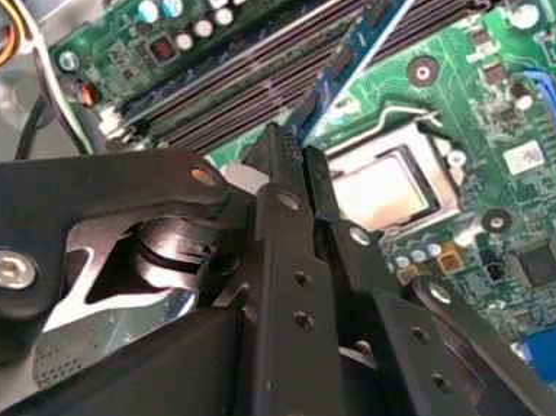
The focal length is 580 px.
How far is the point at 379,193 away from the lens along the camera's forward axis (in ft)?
0.789

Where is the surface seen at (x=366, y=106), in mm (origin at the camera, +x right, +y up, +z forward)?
(34, 40, 227)

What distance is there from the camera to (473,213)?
248 millimetres

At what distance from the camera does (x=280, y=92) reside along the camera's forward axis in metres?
0.222

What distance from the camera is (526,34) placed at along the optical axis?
208mm

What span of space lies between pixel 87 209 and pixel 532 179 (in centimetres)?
19.8

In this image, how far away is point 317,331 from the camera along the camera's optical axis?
0.086 m

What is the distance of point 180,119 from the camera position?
0.758 ft

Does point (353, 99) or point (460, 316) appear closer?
point (460, 316)

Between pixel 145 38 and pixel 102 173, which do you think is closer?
pixel 102 173

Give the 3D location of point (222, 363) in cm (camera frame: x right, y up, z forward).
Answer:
(-0.8, -2.2, 8.0)

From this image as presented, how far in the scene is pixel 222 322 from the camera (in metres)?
0.087

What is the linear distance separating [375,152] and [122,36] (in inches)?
4.33

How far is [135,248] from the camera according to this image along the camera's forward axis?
0.113 m

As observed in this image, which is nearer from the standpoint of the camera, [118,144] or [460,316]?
[460,316]

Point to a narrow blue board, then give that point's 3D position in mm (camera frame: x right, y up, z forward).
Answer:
[366, 39], at (24, 46, 159)

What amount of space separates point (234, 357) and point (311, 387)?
1.3 centimetres

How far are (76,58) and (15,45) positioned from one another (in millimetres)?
27
